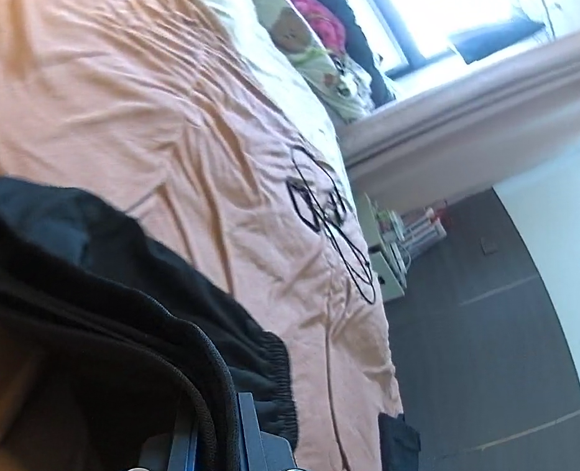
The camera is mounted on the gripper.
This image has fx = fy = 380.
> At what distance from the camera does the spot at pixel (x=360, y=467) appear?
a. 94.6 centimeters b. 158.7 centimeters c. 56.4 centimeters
c. 56.4 centimeters
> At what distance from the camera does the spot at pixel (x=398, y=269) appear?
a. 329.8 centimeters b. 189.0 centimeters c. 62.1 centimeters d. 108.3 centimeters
b. 189.0 centimeters
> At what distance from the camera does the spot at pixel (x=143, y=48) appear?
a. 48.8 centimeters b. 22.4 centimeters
a. 48.8 centimeters
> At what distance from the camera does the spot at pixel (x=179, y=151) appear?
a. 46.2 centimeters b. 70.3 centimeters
a. 46.2 centimeters
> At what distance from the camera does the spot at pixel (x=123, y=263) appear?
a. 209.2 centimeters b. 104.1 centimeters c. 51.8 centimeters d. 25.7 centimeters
d. 25.7 centimeters
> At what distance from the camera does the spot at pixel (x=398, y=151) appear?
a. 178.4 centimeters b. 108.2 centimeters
a. 178.4 centimeters
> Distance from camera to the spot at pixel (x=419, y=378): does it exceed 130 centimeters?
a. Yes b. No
a. Yes
